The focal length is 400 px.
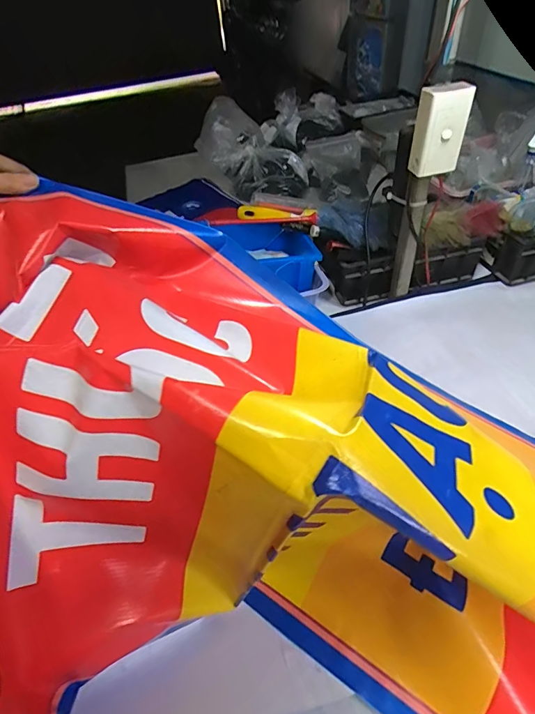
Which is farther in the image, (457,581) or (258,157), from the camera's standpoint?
(258,157)

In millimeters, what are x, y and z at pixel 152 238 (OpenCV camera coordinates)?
(-127, -130, 446)

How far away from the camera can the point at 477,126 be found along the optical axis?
1.447 m

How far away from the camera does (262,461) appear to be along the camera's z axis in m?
0.248

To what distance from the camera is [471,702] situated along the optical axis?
420mm

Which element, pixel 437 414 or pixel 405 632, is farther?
pixel 405 632

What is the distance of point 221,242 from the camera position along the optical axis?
521 mm

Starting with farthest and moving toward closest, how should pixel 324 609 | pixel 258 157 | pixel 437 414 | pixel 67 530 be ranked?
pixel 258 157 → pixel 324 609 → pixel 67 530 → pixel 437 414

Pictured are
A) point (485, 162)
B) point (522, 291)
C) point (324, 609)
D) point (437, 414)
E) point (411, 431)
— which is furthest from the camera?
point (485, 162)

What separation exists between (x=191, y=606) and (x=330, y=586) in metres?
0.174

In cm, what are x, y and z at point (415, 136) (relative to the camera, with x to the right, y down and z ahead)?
(24.8, -36.9, 67.7)

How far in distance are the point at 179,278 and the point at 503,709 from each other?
574mm

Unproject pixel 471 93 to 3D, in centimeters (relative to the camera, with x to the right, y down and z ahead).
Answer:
(31.4, -40.5, 62.3)

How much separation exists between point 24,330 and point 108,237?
0.122 metres

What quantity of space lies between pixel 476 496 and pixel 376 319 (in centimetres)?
66.4

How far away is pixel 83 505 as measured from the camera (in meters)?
0.352

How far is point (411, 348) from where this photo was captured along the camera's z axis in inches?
33.25

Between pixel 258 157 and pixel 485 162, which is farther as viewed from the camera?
pixel 258 157

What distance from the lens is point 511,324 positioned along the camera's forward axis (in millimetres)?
859

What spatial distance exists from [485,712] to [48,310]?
0.587 m

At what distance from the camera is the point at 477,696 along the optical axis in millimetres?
420

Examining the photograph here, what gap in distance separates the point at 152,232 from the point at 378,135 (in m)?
1.575

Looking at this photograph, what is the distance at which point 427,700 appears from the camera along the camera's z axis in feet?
1.432
